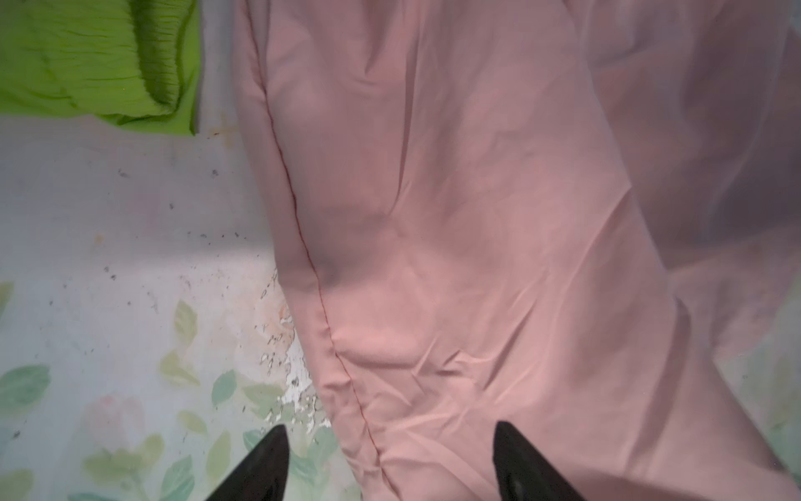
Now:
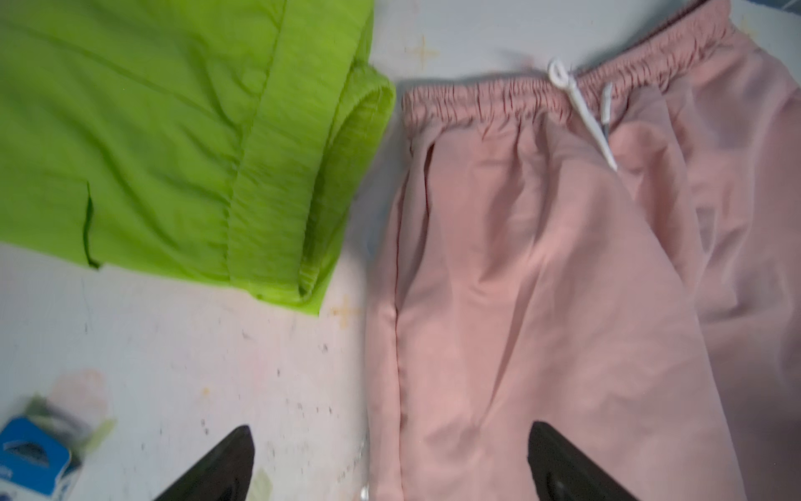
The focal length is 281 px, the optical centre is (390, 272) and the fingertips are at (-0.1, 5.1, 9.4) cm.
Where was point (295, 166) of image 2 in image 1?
out of view
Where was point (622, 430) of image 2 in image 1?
[511, 160]
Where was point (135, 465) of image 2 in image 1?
[49, 320]
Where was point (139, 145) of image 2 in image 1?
out of view
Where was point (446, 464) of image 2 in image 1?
[352, 236]
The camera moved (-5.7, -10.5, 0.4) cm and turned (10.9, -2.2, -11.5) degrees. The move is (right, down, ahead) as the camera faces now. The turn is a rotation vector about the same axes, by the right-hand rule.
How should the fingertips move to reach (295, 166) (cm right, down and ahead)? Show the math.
Match in image 1: out of view, so can't triangulate
Depth ≈ 18.0 cm
Right of the camera ≈ -6.1 cm
Down from the camera ≈ -6.3 cm
From the fingertips = (right, down, depth) - fingertips = (-6.1, -6.3, 18.0) - (-0.1, 5.1, 9.4) = (-6.0, -11.4, 8.6) cm
Is that point where the fingertips would close? no
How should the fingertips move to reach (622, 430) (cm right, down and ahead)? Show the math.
Match in image 1: (511, 160)
Lens distortion: small, but non-square pixels can throw off triangulation
Depth ≈ 17.5 cm
Right of the camera ≈ 14.6 cm
Down from the camera ≈ 9.2 cm
From the fingertips = (right, down, depth) - fingertips = (14.6, 9.2, 17.5) - (-0.1, 5.1, 9.4) = (14.7, 4.1, 8.1) cm
Is that point where the fingertips would close? no
